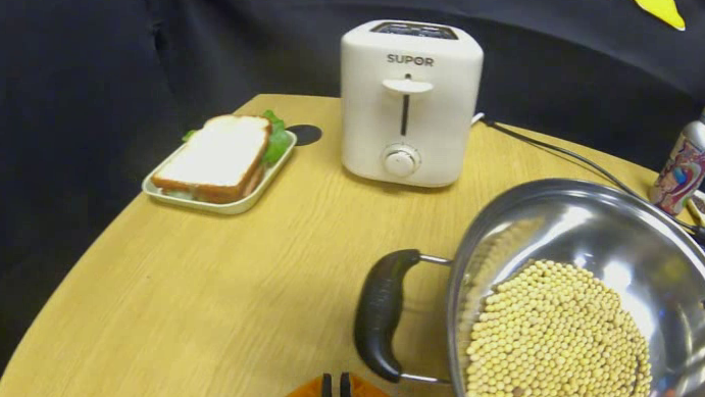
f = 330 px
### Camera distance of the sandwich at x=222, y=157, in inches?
11.1in

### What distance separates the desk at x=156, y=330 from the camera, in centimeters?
17.8cm

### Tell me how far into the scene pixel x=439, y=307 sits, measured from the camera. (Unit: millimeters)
206mm

